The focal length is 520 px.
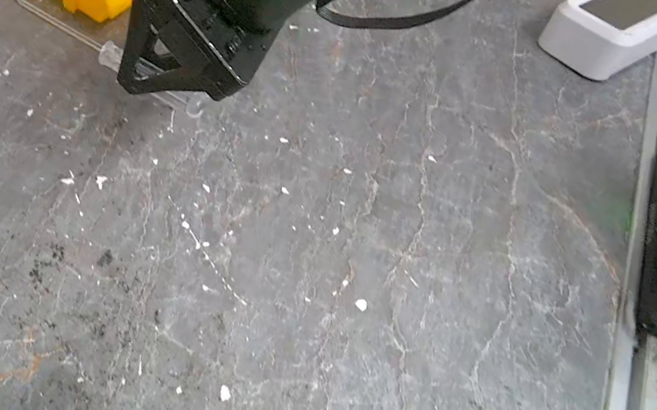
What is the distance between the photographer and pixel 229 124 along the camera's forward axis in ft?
1.442

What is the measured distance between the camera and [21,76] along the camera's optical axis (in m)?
0.396

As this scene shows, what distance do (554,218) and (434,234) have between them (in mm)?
108

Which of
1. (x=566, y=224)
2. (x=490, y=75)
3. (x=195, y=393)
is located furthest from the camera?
(x=490, y=75)

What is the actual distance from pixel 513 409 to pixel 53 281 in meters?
0.302

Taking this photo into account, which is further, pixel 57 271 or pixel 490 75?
pixel 490 75

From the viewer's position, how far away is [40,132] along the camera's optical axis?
370 mm

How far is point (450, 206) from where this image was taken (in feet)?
1.516

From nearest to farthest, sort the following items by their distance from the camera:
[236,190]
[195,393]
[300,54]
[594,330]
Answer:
[195,393]
[236,190]
[594,330]
[300,54]

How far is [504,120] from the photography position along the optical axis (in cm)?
54.7

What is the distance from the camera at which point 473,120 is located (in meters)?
0.535

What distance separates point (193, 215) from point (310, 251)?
0.089 meters

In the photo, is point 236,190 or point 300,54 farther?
point 300,54

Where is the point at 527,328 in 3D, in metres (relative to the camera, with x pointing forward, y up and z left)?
(0.415, -0.079, -0.127)

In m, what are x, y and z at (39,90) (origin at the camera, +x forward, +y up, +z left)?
(0.394, 0.093, 0.245)

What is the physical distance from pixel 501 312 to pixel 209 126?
0.829 ft

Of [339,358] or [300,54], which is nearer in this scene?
[339,358]

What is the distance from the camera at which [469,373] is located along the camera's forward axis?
1.242 ft

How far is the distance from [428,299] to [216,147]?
0.626 ft

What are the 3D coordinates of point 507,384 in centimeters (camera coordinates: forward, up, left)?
(38.3, -10.7, -10.6)

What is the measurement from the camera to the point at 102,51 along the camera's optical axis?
421mm

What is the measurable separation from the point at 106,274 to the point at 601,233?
0.391 m

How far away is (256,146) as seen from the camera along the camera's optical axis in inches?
17.08
